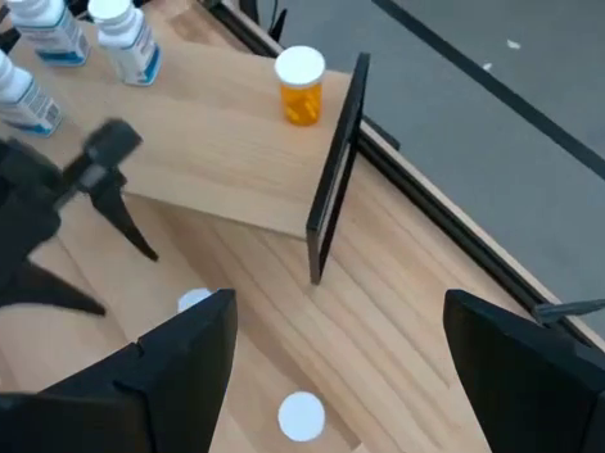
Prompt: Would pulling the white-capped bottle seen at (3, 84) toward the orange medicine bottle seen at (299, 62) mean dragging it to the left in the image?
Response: no

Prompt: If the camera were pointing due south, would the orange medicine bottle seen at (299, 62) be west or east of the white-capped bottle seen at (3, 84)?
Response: west

